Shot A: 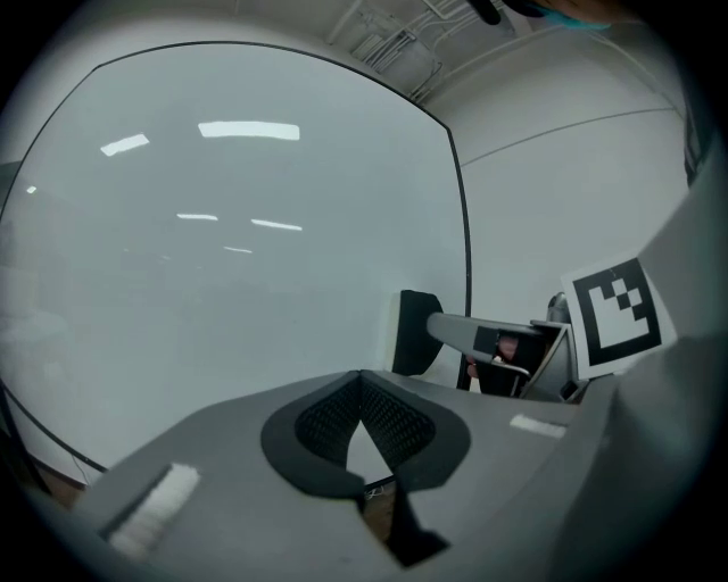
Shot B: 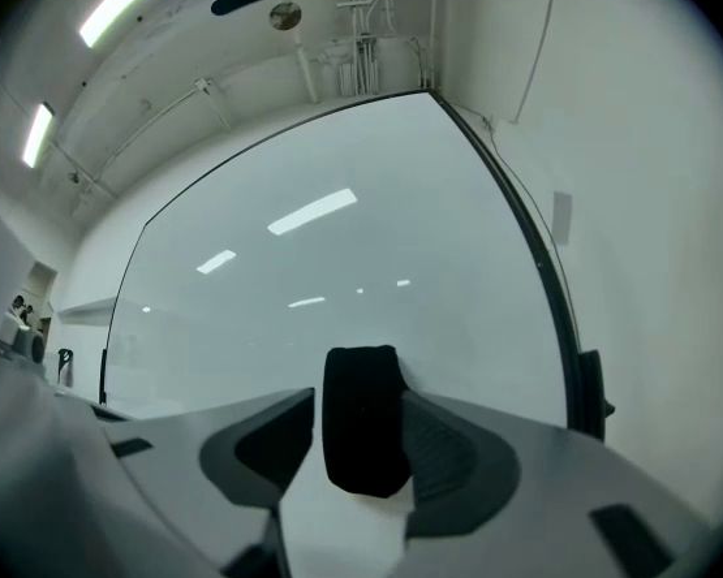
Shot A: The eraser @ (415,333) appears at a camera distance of 7.9 inches.
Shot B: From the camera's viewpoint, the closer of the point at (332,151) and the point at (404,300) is the point at (404,300).
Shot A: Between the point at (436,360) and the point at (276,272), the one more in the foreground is the point at (276,272).
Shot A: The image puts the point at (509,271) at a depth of 27.5 inches.
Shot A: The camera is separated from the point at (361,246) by 8.3 inches.
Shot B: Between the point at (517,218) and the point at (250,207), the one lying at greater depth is the point at (250,207).
